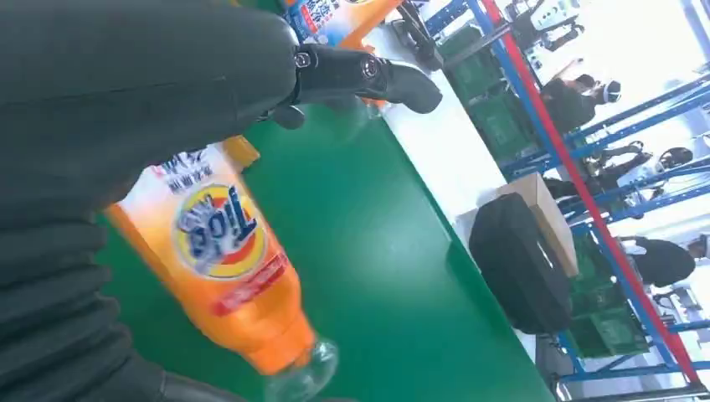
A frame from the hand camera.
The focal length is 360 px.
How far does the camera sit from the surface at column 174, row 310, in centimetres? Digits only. 27.3
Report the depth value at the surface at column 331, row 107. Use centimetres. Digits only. 55.9
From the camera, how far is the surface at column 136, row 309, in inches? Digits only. 10.0
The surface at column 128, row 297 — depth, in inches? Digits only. 10.0
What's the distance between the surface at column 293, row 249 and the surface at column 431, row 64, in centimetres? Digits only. 80.1
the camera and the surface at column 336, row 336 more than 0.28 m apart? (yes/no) yes
